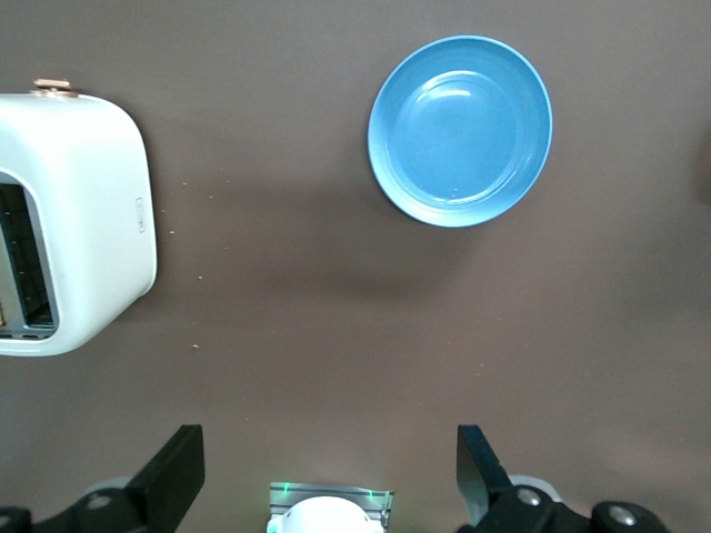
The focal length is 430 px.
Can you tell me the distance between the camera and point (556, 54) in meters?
0.457

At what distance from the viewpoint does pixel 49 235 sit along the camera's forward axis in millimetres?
347

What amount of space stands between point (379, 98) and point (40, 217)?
0.325 metres

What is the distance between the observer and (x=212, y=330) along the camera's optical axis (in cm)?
56.8

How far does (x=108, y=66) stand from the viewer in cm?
45.0

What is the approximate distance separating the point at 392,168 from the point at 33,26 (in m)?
0.394

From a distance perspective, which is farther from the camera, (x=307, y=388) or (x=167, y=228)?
(x=307, y=388)

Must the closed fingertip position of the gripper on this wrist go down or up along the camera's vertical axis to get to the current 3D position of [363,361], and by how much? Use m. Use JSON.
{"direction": "down", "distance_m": 0.062}

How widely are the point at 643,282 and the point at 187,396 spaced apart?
63.9 cm

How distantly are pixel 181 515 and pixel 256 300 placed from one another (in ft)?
1.417

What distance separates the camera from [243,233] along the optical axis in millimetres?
521

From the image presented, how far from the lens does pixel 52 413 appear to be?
2.004 feet

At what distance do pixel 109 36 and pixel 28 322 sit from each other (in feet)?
0.974

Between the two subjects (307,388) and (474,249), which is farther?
(307,388)

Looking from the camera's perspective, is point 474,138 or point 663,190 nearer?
point 474,138

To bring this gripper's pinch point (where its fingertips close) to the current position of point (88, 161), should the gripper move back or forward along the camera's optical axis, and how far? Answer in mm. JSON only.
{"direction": "forward", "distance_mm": 206}

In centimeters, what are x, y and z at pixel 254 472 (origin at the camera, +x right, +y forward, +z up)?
(-16.1, 66.0, -31.1)

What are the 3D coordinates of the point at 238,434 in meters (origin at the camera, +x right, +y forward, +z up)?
(-0.179, 0.633, -0.242)

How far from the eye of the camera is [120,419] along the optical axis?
2.024 feet

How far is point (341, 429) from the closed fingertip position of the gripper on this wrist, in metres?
0.499

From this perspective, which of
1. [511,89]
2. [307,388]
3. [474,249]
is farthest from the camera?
[307,388]

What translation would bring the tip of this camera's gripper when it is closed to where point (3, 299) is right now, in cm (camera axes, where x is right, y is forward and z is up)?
(-30.0, 20.8, 3.8)

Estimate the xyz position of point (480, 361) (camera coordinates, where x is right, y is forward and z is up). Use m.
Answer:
(0.168, 0.596, -0.125)

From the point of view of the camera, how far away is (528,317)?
572mm

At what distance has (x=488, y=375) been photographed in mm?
605

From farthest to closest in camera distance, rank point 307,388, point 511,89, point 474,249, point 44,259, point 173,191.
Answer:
point 307,388, point 474,249, point 173,191, point 511,89, point 44,259

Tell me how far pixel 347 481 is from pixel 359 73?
0.581 metres
